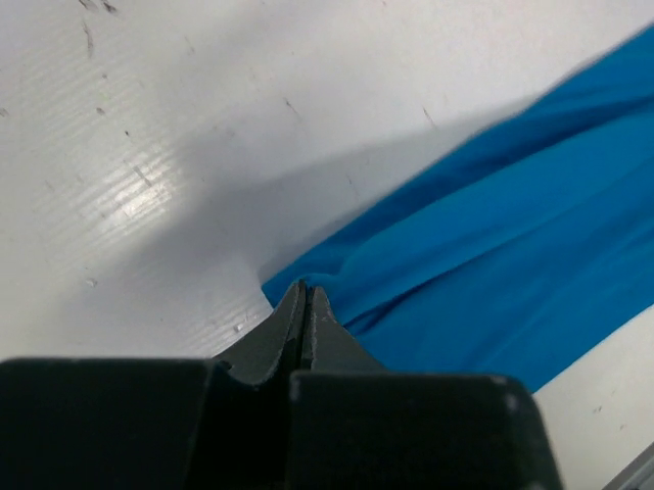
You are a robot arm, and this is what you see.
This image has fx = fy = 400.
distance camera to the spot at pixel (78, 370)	3 cm
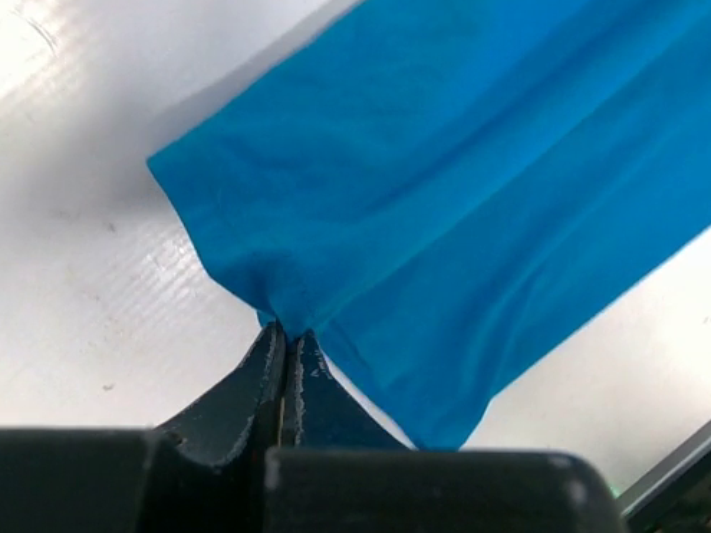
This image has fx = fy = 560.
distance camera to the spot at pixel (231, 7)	18 cm
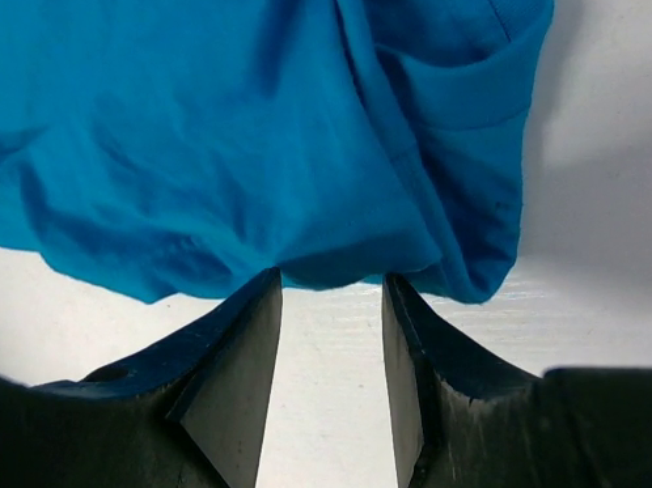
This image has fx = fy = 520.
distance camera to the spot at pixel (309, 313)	21 cm
